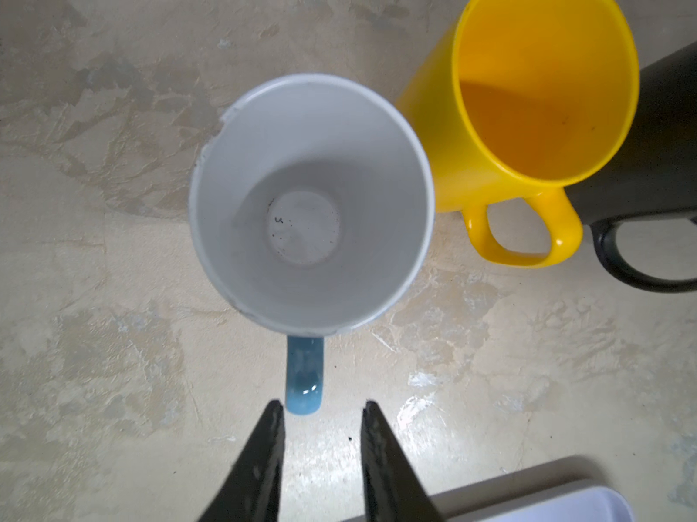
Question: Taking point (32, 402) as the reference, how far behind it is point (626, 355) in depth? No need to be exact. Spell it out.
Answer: eight centimetres

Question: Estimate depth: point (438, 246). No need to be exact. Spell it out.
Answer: twenty-one centimetres

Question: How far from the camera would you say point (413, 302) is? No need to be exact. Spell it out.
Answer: twenty-one centimetres

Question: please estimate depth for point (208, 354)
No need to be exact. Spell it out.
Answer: nineteen centimetres

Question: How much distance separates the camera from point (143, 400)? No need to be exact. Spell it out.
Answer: eighteen centimetres

